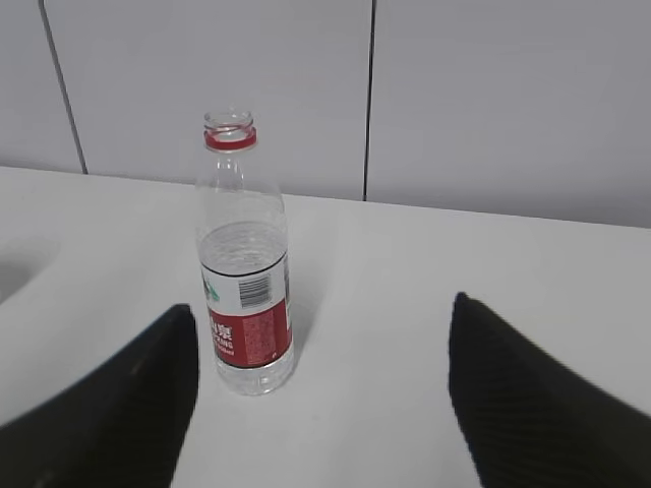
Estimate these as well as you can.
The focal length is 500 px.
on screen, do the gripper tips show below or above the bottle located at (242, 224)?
below
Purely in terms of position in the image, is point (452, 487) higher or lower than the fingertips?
lower
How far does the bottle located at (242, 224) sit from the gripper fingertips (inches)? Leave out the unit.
8.2
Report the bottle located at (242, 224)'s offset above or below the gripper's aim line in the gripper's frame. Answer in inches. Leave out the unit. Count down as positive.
2.3
